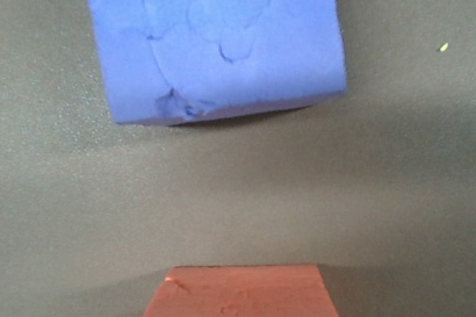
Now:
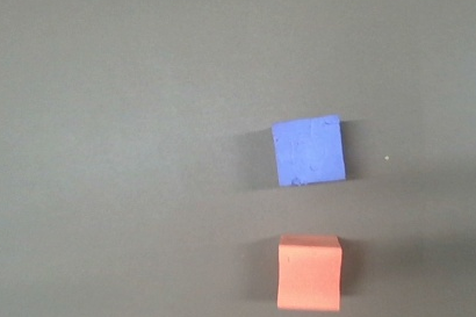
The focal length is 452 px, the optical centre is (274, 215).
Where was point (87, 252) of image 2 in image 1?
out of view
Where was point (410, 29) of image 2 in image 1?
out of view
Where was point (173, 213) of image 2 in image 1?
out of view
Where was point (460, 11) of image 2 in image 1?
out of view
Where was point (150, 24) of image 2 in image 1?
out of view
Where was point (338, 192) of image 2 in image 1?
[314, 149]
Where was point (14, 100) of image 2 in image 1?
out of view
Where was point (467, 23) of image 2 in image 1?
out of view
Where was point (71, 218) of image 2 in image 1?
out of view
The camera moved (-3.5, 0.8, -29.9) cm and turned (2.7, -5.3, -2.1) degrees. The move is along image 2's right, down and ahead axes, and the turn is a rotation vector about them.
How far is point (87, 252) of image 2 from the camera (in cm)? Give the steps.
In image 1: out of view, so can't triangulate
Depth by eye ≈ 49.9 cm
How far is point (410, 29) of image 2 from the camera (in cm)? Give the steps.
In image 1: out of view, so can't triangulate
Depth by eye ≈ 44.5 cm
